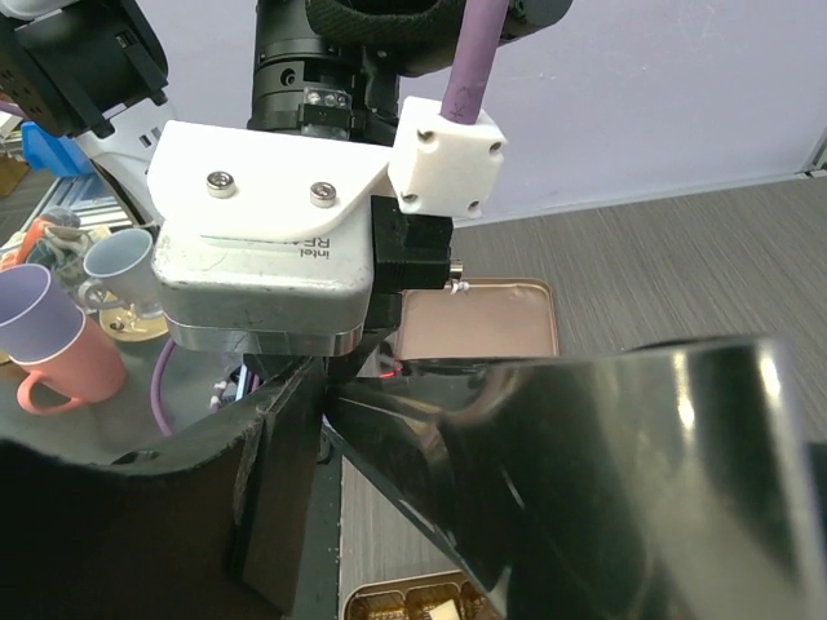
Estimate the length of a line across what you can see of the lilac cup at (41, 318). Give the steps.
Physical size ~ 9.6 cm
Edge pixels: (41, 266), (41, 359)
Size in the image = 359 - 266 = 93 px
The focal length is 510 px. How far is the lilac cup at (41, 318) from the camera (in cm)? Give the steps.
Distance from the camera = focal length * physical size / size in the image = 510 * 9.6 / 93 = 52.6 cm
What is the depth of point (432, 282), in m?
0.112
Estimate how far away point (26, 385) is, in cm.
51.6
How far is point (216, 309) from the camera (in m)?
0.098
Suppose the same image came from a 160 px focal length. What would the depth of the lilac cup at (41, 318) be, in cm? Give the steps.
Distance from the camera = focal length * physical size / size in the image = 160 * 9.6 / 93 = 16.5 cm
